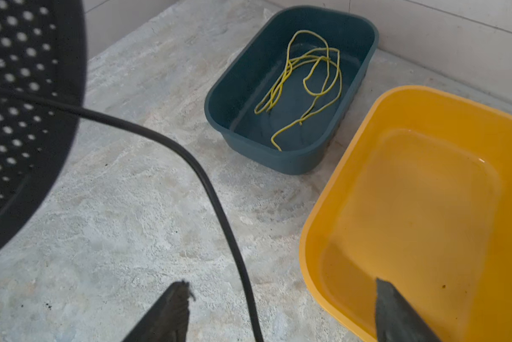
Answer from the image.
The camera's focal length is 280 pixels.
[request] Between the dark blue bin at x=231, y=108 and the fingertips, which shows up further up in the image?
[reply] In the image, the dark blue bin at x=231, y=108 appears further up.
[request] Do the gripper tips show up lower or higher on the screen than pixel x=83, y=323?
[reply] The gripper tips are higher in the picture.
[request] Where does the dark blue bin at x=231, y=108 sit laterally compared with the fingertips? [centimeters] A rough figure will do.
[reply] Best guess: 6 centimeters to the left.
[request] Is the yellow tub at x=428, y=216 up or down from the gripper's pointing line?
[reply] The gripper should go down.
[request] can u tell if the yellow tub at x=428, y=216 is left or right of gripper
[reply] Confirmed: right.
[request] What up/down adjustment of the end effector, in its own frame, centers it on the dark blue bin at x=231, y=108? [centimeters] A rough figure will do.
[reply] It's 6 centimeters down in the gripper's frame.
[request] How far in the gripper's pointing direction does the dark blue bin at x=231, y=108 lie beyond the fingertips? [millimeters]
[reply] 314 millimeters or so.
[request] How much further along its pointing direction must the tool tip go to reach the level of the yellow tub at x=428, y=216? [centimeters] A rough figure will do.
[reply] It's 17 centimeters.
